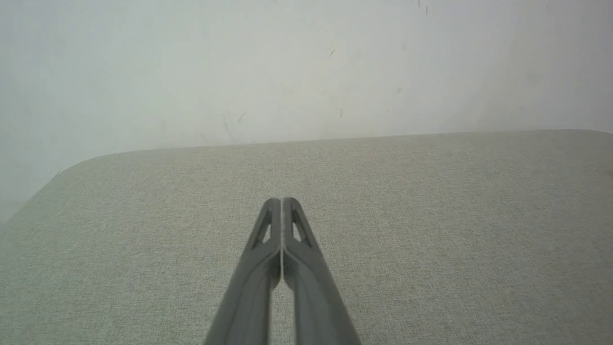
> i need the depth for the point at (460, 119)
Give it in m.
0.677 m
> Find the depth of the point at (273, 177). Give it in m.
0.386 m
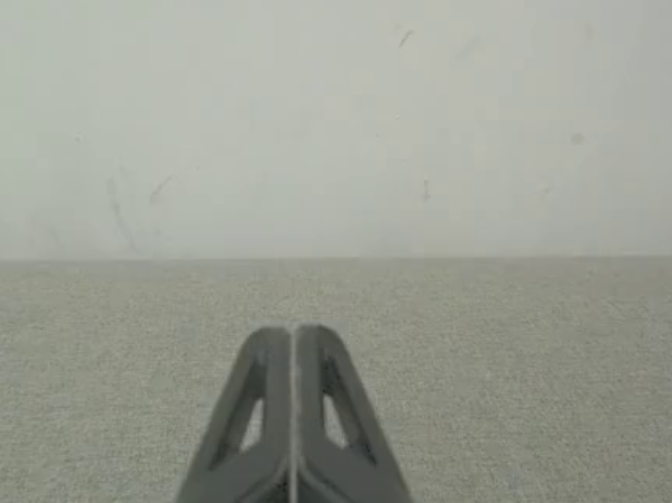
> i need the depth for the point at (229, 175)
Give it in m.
0.647 m
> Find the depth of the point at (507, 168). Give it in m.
0.664 m
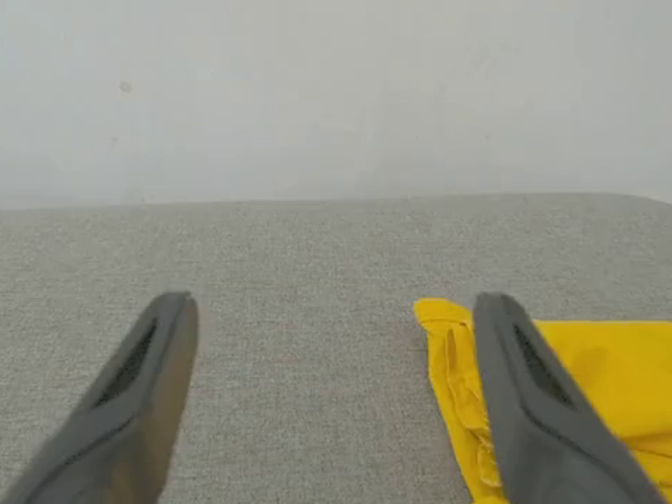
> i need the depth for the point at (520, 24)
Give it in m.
0.578 m
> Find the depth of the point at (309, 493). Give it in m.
0.267 m
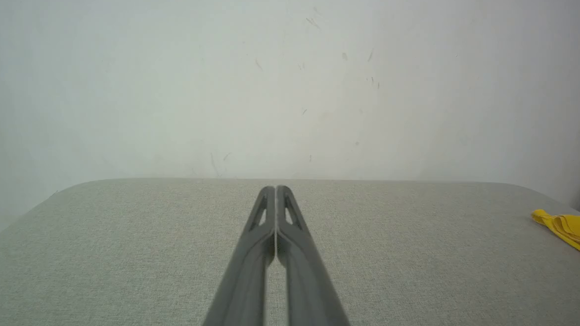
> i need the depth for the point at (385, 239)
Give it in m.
0.341 m
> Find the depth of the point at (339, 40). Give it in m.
0.561 m
